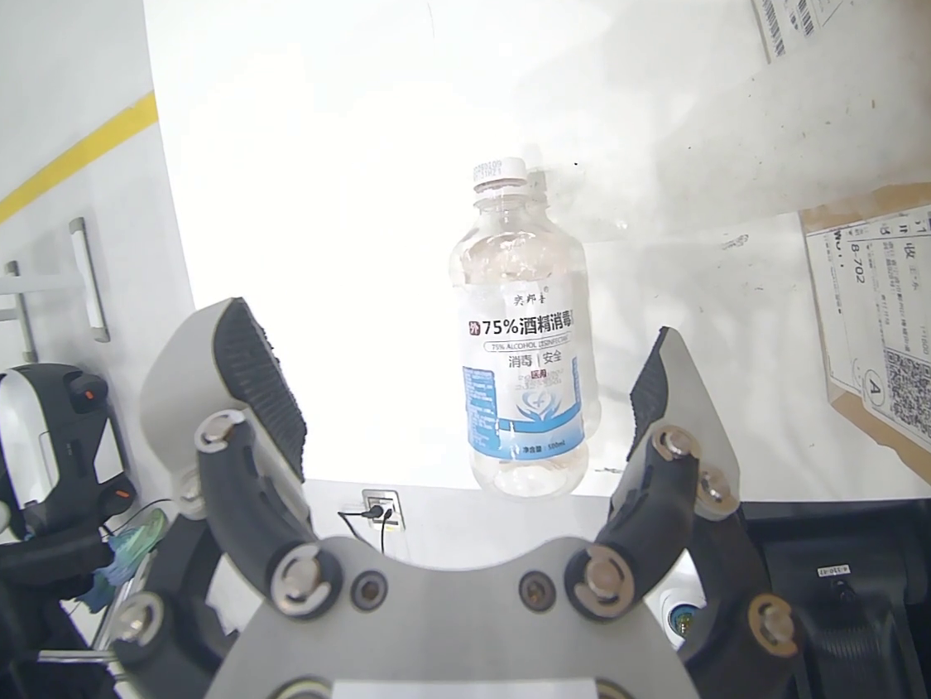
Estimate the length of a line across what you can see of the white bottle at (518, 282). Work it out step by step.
Real size ~ 17.1 cm
Edges: (507, 158), (538, 497)
Apparent size = sqrt((538 - 507)**2 + (497 - 158)**2) = 340 px
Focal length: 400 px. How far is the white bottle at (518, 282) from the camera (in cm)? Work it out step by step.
Distance = focal length * real size / apparent size = 400 * 17.1 / 340 = 20.1 cm
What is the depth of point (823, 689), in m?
0.459
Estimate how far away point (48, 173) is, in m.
1.427
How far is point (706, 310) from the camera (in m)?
0.214
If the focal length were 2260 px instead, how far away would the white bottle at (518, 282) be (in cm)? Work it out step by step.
Distance = focal length * real size / apparent size = 2260 * 17.1 / 340 = 113.7 cm
